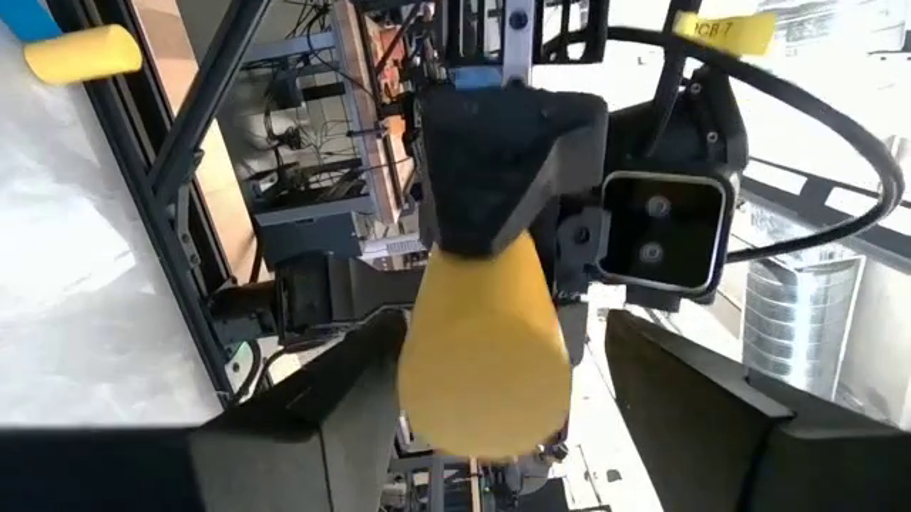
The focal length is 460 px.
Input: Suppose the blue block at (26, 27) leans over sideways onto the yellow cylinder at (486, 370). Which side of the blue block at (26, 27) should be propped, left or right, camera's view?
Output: right
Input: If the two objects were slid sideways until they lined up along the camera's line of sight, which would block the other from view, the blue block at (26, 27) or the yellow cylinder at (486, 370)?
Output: the yellow cylinder
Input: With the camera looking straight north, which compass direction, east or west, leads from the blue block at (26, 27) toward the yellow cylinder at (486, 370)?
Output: east
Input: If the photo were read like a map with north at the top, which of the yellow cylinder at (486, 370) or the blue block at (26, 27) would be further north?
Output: the blue block
